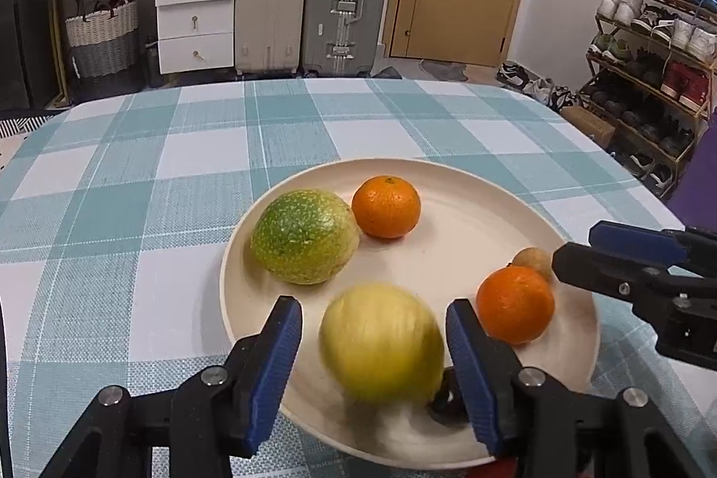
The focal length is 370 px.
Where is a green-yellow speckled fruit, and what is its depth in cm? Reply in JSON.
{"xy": [304, 236], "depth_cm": 18.2}
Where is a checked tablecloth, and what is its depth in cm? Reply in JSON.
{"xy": [105, 220], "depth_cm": 22.7}
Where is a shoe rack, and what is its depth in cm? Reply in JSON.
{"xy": [659, 35], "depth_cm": 115.1}
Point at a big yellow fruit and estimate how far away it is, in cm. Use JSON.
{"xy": [380, 352], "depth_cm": 12.1}
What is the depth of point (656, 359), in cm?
19.4
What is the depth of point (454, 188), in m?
0.285
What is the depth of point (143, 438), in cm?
5.9
